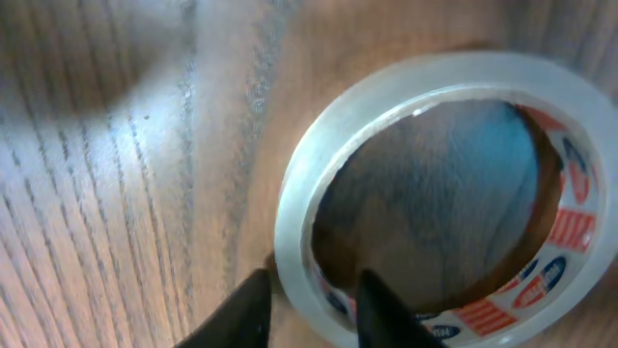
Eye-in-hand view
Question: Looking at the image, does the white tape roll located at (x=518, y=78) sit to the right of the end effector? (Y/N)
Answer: Y

